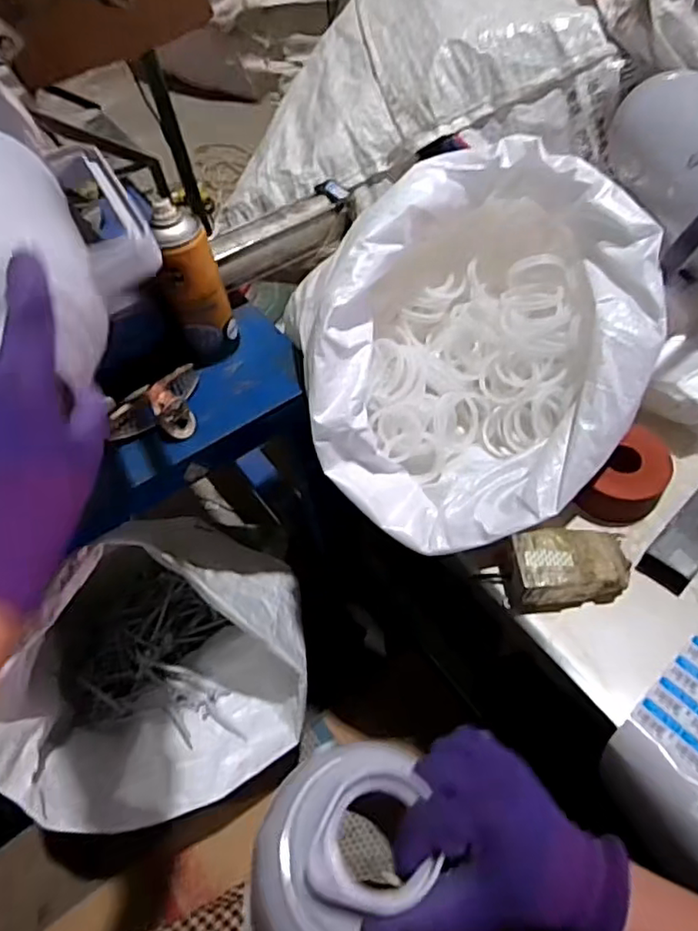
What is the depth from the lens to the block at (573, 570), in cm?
57.9
